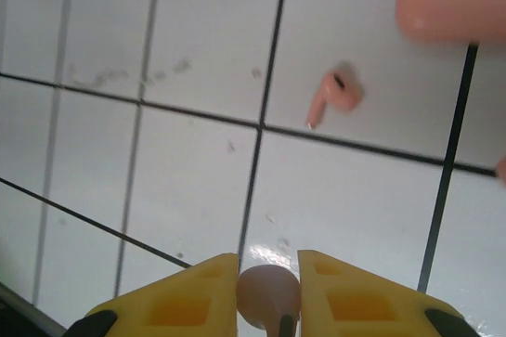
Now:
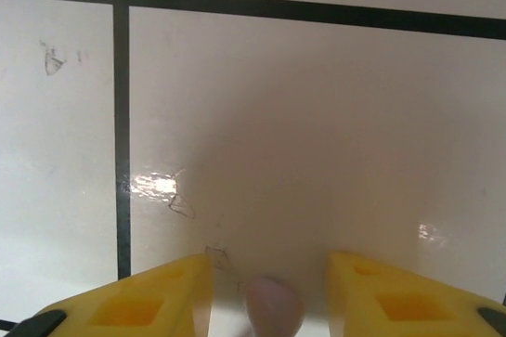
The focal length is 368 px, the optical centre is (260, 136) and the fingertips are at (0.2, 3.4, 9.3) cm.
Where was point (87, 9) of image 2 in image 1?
[247, 130]
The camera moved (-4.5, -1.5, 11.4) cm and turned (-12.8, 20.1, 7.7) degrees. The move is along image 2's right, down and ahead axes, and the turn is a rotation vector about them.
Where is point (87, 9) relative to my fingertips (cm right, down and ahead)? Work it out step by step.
Match in image 1: (247, 130)
Lens distortion: small
Without the rotation = (247, 130) rotated by (12.8, -20.1, -7.7) degrees = (101, 53)
Disparity in y = 53 - 9 = 44 px
Pixels from centre = 53 - 136 = -83 px
Depth = (focal length * move down - pixels from centre * move ahead) / disparity = (368 * (-1.5) - (-83) * 11.4) / 44 = (-552 - (-946.2)) / 44 = 394.2 / 44 = 9.0 cm
Right of the camera = (x - centre x) * depth / focal length = (87 - 260) * 9.0 / 368 = -4.2 cm
Down from the camera = (y - centre y) * depth / focal length = (9 - 136) * 9.0 / 368 = -3.1 cm
Offset = (right, down, depth) - fingertips = (-4.2, -3.1, 9.0) - (0.2, 3.4, 9.3) = (-4.4, -6.5, -0.3) cm
If I closed now, would that point be between the fingertips? no
